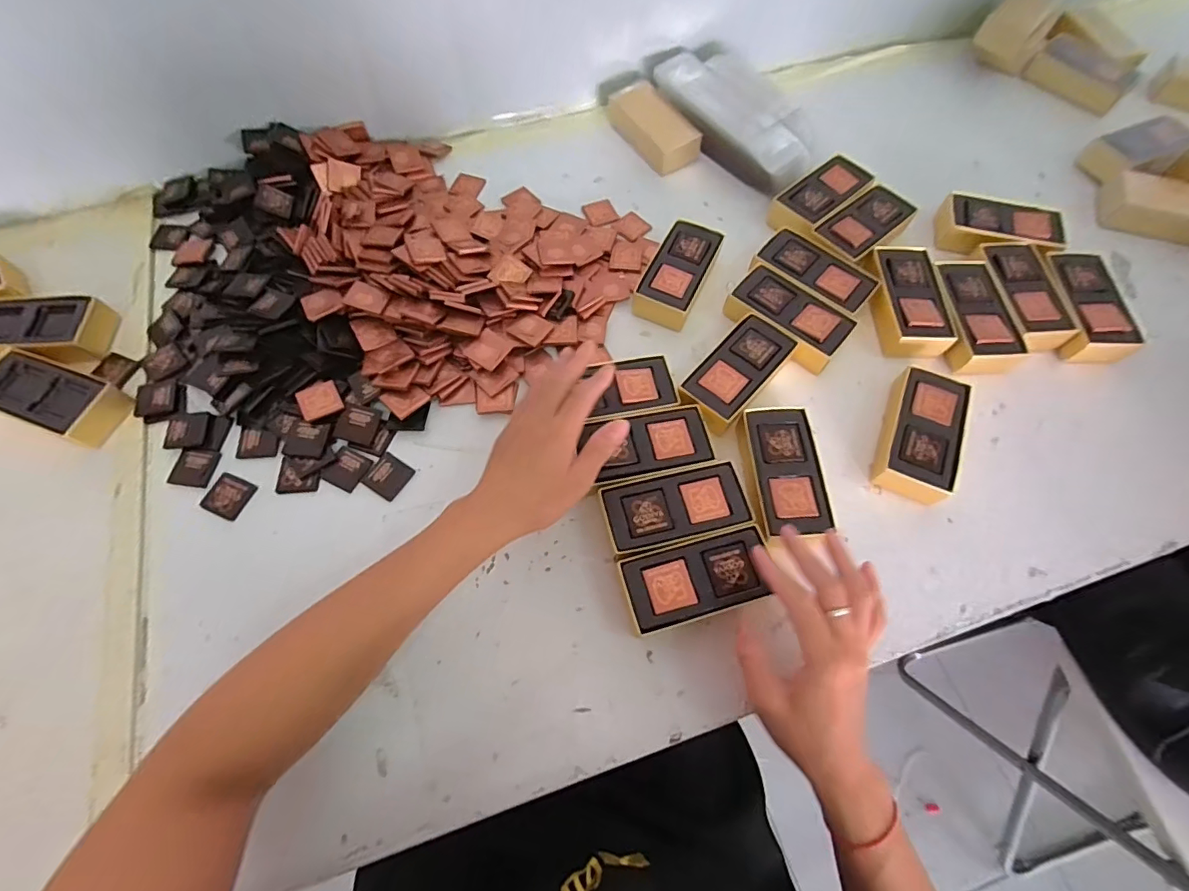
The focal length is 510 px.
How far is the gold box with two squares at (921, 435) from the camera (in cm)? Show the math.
Opposite edges: (938, 373), (907, 498)
True span: about 11.2 cm
Span in pixels = sqrt((938 - 907)^2 + (498 - 373)^2) = 129 px
Depth = focal length * true span / span in pixels = 510 * 11.2 / 129 = 44.3 cm
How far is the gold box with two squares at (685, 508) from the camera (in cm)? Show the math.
Opposite edges: (607, 523), (743, 490)
True span: about 11.4 cm
Span in pixels = sqrt((743 - 607)^2 + (523 - 490)^2) = 140 px
Depth = focal length * true span / span in pixels = 510 * 11.4 / 140 = 41.5 cm
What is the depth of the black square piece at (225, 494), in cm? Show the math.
Opposite edges: (241, 478), (215, 515)
True span: about 3.8 cm
Span in pixels = sqrt((241 - 215)^2 + (515 - 478)^2) = 45 px
Depth = focal length * true span / span in pixels = 510 * 3.8 / 45 = 43.1 cm
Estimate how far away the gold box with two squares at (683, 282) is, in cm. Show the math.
Opposite edges: (698, 225), (652, 323)
True span: about 11.0 cm
Span in pixels = sqrt((698 - 652)^2 + (323 - 225)^2) = 108 px
Depth = focal length * true span / span in pixels = 510 * 11.0 / 108 = 51.9 cm
